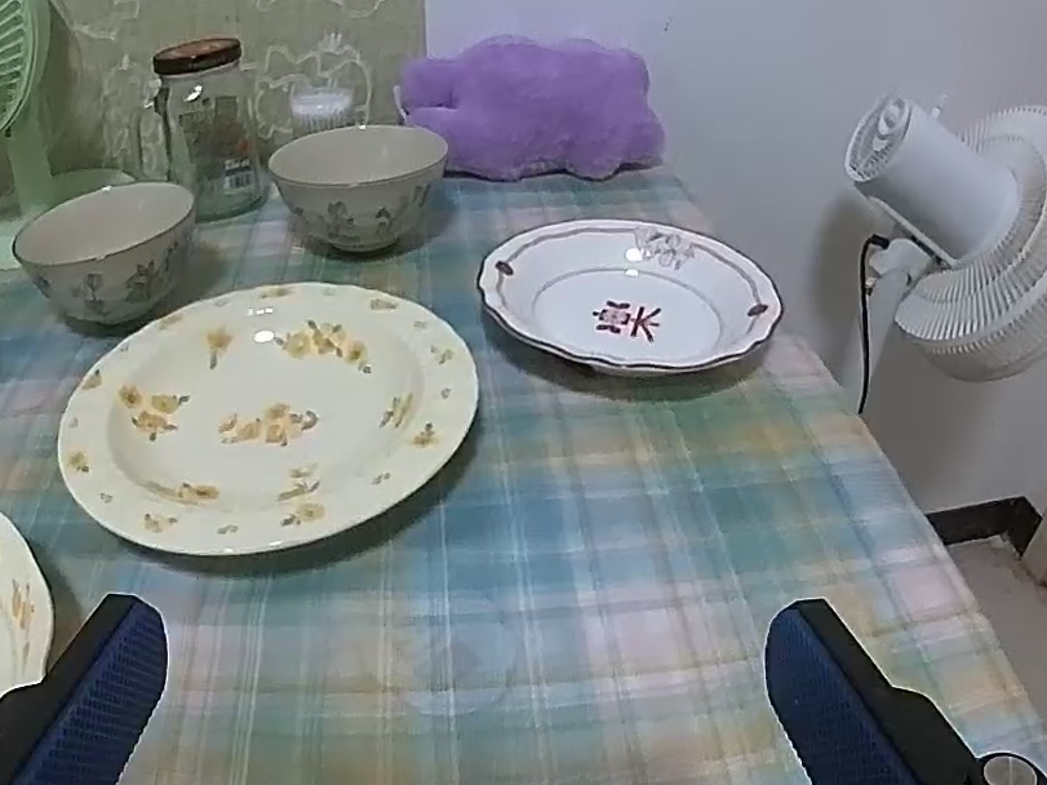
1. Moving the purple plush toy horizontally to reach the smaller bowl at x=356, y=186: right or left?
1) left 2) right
1) left
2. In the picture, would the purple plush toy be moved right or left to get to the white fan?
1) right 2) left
1) right
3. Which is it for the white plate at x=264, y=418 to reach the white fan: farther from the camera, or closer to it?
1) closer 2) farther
2) farther
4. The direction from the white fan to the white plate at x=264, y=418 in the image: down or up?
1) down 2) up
1) down
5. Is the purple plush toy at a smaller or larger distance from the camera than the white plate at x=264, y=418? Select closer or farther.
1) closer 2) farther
2) farther
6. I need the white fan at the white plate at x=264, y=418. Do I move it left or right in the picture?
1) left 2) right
1) left
